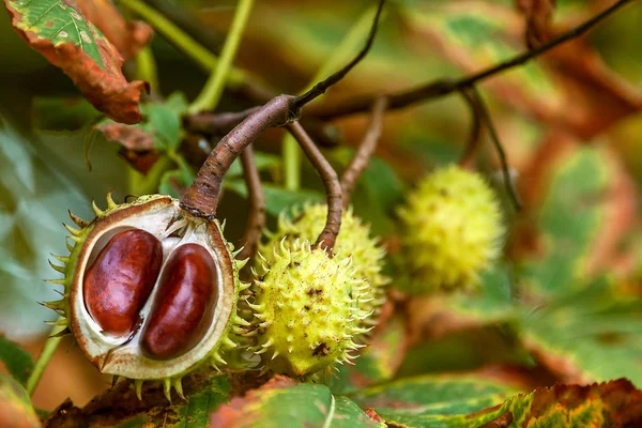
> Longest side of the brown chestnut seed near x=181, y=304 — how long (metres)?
Roughly 0.032 m.
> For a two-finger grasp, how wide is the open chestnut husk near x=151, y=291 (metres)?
Something like 0.059 m.
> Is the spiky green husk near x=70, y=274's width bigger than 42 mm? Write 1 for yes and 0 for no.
1
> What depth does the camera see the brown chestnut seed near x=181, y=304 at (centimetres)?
About 28.4 cm from the camera.
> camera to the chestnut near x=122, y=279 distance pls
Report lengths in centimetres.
28.8 cm or so.
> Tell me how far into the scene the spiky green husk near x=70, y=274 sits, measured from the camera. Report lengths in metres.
0.283 m.
